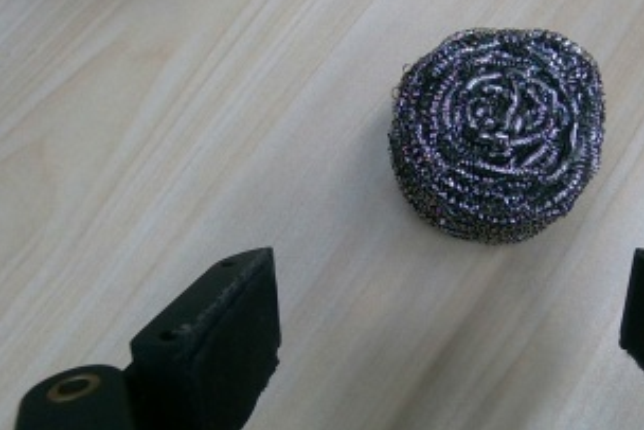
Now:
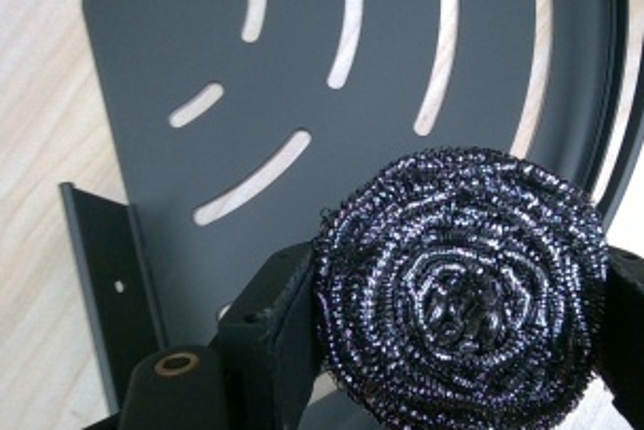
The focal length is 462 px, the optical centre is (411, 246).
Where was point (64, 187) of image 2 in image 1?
out of view
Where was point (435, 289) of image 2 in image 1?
moved
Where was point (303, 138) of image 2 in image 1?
out of view
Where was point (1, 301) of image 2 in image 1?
out of view
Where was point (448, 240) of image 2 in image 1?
moved
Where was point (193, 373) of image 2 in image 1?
on the gripper
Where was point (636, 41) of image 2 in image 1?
out of view
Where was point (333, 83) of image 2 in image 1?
out of view
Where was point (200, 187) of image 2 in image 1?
out of view
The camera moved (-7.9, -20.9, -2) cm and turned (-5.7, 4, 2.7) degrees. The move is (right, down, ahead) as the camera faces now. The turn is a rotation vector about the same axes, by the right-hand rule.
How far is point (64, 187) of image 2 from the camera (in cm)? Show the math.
Same point in image 1: out of view, so can't triangulate
Depth ≈ 14.3 cm
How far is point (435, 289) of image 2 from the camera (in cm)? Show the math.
Same point in image 1: it moved, so can't triangulate
Depth ≈ 8.3 cm
